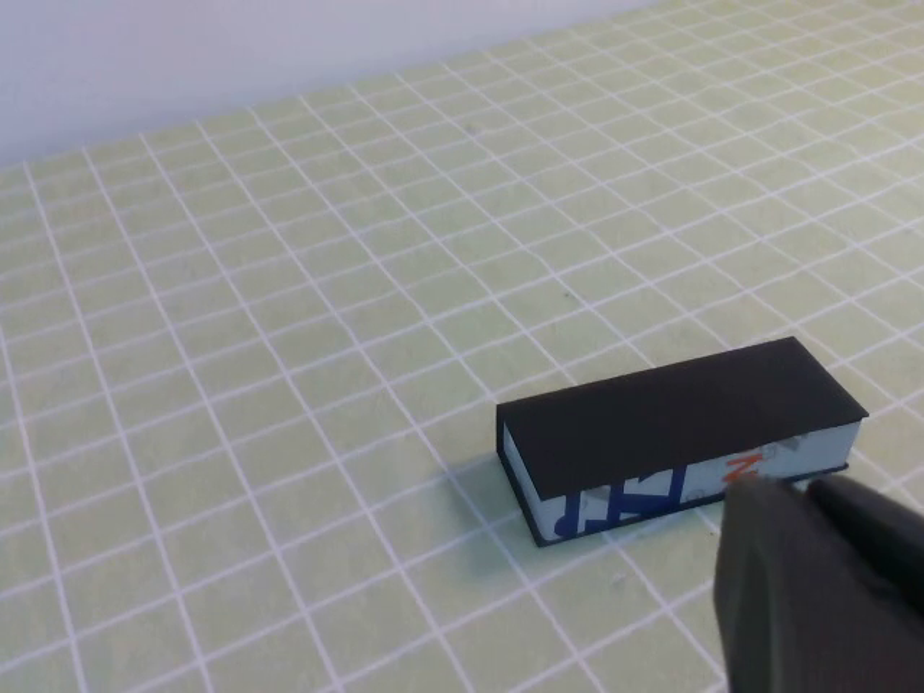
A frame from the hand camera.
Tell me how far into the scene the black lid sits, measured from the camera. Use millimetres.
It's about 422 mm away.
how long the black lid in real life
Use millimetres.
I'd put the black lid at 163 mm.
